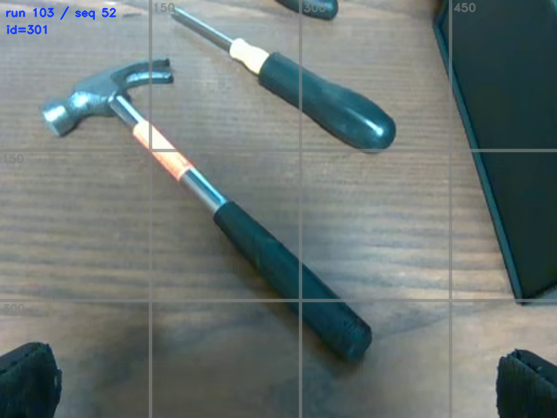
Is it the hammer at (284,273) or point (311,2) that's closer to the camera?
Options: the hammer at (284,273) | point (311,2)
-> the hammer at (284,273)
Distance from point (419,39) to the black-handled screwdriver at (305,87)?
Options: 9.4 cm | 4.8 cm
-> 9.4 cm
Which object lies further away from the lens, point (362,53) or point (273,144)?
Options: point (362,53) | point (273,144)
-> point (362,53)
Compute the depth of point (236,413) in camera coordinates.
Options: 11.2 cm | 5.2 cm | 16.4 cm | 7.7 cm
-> 16.4 cm
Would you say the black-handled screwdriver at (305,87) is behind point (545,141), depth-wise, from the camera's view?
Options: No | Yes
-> Yes
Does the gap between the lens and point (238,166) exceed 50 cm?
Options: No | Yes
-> No
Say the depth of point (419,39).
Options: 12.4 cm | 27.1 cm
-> 27.1 cm
